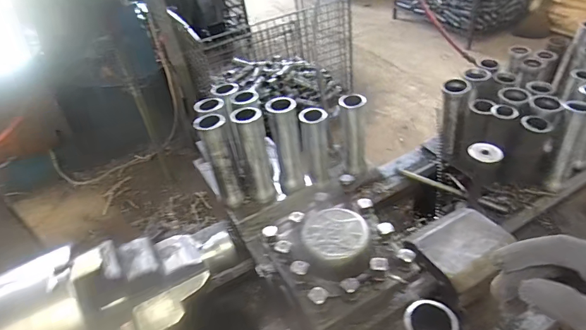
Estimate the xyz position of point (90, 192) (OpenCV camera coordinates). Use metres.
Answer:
(-1.257, 0.170, 2.387)

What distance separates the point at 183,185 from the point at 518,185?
181.4cm

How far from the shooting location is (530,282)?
297mm

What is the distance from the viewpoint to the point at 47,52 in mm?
2076

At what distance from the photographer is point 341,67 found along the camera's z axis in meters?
2.33

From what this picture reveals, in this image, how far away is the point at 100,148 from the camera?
2349 millimetres

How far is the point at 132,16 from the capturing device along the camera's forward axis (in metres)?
2.12

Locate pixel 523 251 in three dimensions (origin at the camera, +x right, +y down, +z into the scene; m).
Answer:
(0.195, 0.073, 0.314)

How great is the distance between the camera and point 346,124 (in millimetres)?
789

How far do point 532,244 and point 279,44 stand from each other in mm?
2618

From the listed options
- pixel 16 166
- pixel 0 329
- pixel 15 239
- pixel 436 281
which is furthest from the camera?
pixel 16 166

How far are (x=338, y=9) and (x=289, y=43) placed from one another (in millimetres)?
626

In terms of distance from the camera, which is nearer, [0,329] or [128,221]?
[0,329]

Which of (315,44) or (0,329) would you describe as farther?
(315,44)

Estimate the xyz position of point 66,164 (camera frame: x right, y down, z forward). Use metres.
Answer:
(-1.364, -0.003, 2.313)

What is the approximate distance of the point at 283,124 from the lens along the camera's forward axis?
68.6 cm

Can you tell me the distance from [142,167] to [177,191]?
31.0 centimetres

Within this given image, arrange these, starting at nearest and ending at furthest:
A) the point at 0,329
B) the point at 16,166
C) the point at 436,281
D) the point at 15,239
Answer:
the point at 0,329 < the point at 436,281 < the point at 15,239 < the point at 16,166

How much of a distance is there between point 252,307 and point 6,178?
199.2cm

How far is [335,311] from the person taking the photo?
0.45 metres

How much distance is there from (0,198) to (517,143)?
1073 mm

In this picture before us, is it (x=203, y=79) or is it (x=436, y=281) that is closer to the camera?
(x=436, y=281)

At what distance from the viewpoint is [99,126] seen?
2.31 m
